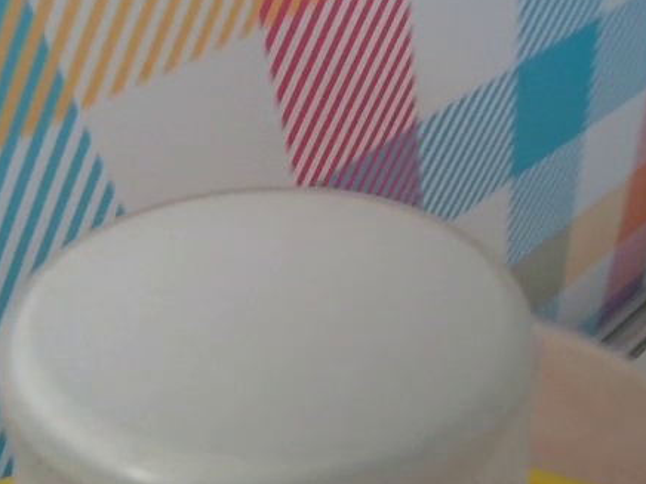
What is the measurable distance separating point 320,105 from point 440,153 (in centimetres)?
10.5

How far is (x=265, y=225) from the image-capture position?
0.079 metres

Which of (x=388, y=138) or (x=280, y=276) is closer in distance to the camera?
(x=280, y=276)

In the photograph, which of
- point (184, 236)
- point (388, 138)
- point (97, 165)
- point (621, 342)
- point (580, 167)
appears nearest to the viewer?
point (184, 236)

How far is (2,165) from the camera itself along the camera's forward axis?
0.204 meters

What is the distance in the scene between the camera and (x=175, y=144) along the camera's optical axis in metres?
0.248

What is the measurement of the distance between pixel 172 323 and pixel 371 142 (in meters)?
0.270

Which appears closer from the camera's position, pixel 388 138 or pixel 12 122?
pixel 12 122

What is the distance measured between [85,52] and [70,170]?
0.045 meters

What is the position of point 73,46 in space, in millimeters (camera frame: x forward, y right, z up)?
(204, -90, 70)

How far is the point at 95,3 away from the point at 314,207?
16.4 centimetres

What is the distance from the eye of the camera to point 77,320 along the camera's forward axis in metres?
0.062

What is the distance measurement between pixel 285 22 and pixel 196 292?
8.47 inches

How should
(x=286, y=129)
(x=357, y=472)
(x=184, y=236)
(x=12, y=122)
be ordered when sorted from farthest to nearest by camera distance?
(x=286, y=129)
(x=12, y=122)
(x=184, y=236)
(x=357, y=472)

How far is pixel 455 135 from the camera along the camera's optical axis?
1.201 feet

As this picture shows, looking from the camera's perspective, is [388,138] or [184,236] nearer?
[184,236]

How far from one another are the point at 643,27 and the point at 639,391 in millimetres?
326

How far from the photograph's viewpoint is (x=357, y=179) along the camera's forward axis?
0.326m

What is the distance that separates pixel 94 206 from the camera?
0.235 meters

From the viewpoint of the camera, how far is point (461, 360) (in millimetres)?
61

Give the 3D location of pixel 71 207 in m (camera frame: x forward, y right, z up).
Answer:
(0.228, -0.102, 0.014)

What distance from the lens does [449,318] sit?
0.066 m

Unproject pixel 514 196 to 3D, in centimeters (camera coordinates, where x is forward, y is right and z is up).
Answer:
(44.1, 14.0, 3.3)
